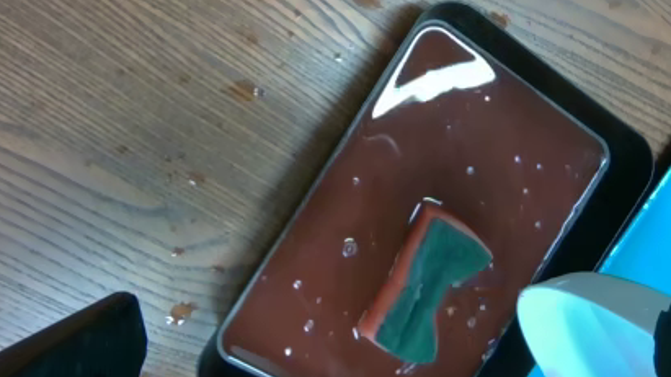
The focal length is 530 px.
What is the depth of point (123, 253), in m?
0.313
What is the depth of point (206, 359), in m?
0.319
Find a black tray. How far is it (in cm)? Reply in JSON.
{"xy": [245, 332], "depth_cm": 33.1}
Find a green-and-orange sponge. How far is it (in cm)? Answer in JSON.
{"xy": [431, 281], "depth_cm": 34.5}
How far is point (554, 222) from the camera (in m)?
0.375
